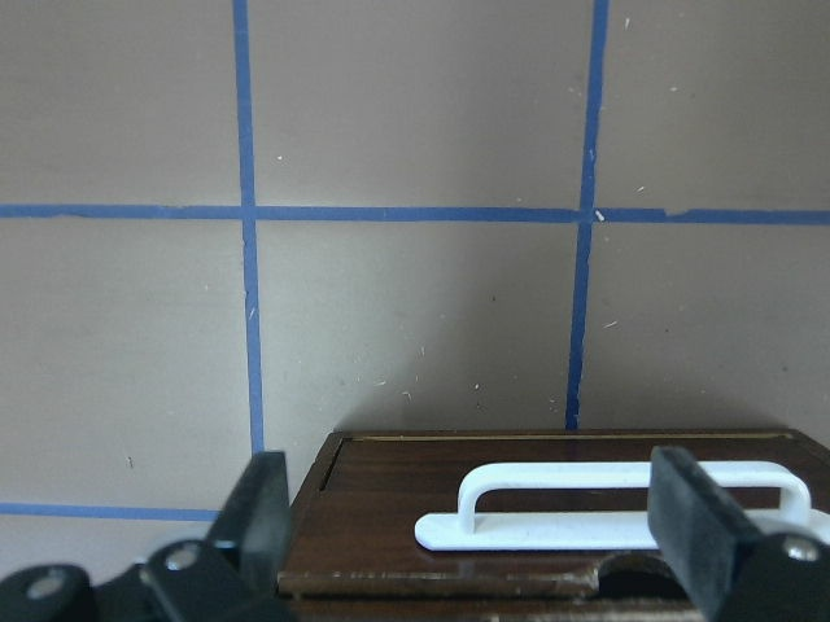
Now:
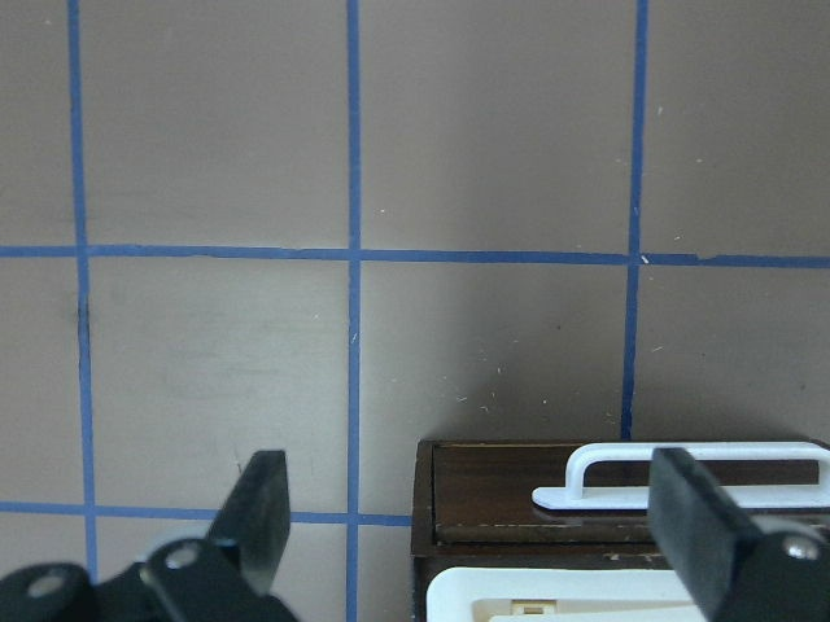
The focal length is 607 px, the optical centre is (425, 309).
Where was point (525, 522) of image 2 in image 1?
[391, 571]
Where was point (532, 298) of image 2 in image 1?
[461, 264]
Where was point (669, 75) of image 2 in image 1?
out of view
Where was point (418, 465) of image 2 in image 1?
[313, 468]
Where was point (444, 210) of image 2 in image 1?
[352, 157]
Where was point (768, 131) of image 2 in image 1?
[759, 50]
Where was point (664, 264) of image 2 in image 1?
[624, 222]
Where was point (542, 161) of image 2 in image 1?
[472, 93]
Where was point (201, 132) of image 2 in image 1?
[56, 64]
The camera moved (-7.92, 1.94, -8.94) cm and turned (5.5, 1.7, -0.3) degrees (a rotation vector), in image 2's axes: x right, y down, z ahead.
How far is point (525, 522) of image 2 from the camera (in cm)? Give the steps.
Match in image 1: (391, 571)
Lens distortion: small
With the camera's turn undone = (391, 571) rotated by (-5.5, -1.7, 0.3) degrees = (369, 644)
Parallax in x = 369 - 525 = -156 px
Pixels from centre = 369 - 425 = -56 px
Depth = (focal length * move right - pixels from centre * move ahead) / parallax = (607 * (-7.92) - (-56) * (-8.94)) / (-156) = (-4807.44 - 500.64) / (-156) = -5308.08 / (-156) = 34.0 cm
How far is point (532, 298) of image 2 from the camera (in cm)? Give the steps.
Match in image 1: (461, 264)
Lens distortion: small
With the camera's turn undone = (461, 264) rotated by (-5.5, -1.7, 0.3) degrees = (443, 323)
Parallax in x = 443 - 532 = -89 px
Pixels from centre = 443 - 425 = 18 px
Depth = (focal length * move right - pixels from centre * move ahead) / parallax = (607 * (-7.92) - 18 * (-8.94)) / (-89) = (-4807.44 - (-160.92)) / (-89) = -4646.52 / (-89) = 52.2 cm
